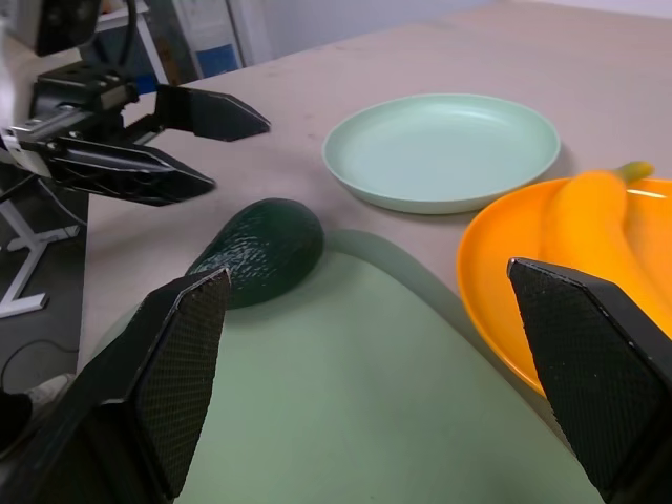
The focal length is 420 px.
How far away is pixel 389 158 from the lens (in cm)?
38.2

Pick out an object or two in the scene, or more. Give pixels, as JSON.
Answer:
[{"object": "mint plate", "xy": [441, 147]}]

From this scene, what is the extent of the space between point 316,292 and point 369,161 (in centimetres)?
16.9

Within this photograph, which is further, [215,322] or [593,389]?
[215,322]

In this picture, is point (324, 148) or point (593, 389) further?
point (324, 148)

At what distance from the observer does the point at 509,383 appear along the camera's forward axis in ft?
0.65

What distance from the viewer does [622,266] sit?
0.21m

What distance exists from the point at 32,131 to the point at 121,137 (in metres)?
0.05

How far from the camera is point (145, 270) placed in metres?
0.31

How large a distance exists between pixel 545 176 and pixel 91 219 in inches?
15.52

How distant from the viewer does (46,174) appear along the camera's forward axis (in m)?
0.20

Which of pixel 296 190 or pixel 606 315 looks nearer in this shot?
pixel 606 315

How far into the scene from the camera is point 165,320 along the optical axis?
0.07m

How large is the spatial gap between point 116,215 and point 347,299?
245 mm

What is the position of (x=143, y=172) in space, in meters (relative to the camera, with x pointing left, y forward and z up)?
(0.085, 0.189, 0.036)

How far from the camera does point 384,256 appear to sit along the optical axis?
0.28 meters

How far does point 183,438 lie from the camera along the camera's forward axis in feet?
0.23

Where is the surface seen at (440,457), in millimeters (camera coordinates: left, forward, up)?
(-48, 177, -89)
